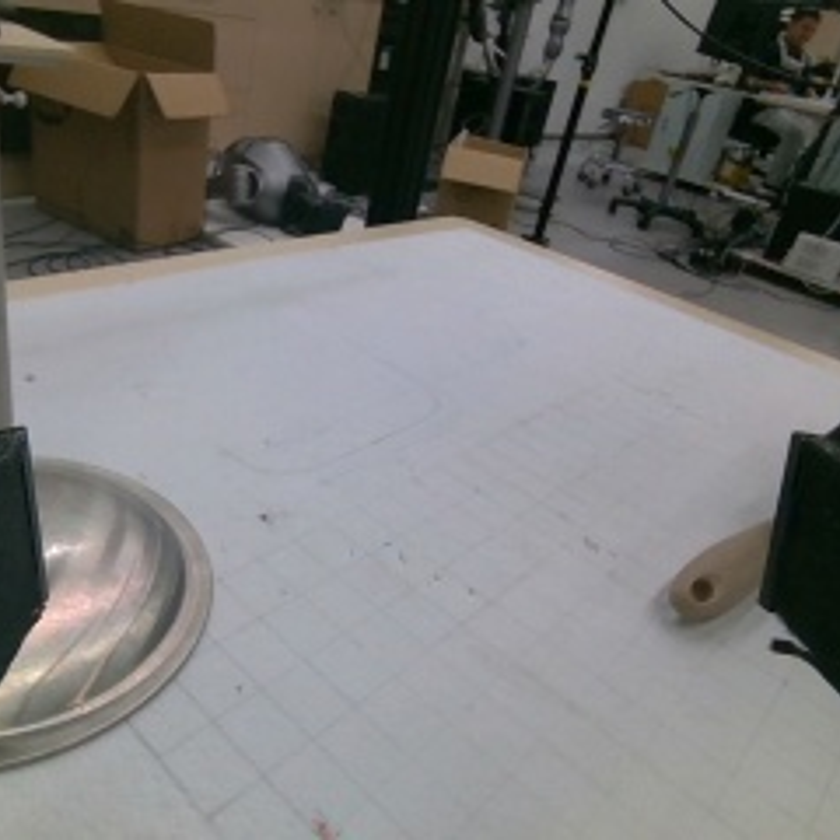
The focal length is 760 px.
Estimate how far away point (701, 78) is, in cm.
349.3
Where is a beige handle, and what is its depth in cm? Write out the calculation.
Location: (719, 579)
Edge pixels: (709, 546), (746, 597)
Apparent span = sqrt((746 - 709)**2 + (597 - 546)**2) = 63 px
True span ~ 2.4 cm
Distance from the camera = focal length * true span / apparent span = 760 * 2.4 / 63 = 29.0 cm
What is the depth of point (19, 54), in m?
1.491
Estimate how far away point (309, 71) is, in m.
3.115
